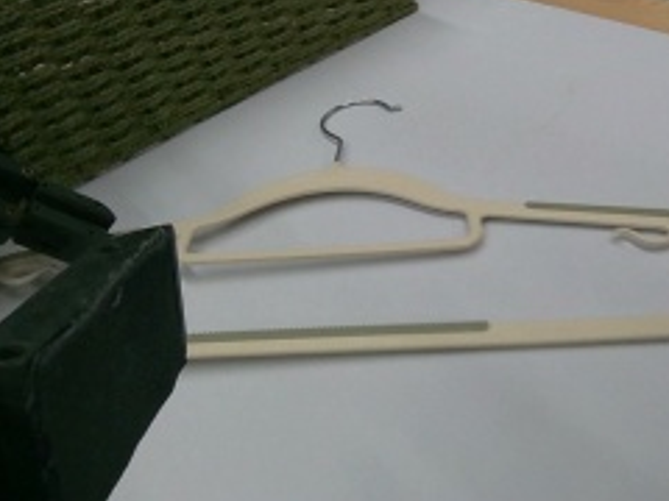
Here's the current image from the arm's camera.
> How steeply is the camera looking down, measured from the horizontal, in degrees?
About 43 degrees.
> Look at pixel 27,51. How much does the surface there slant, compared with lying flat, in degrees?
About 90 degrees.
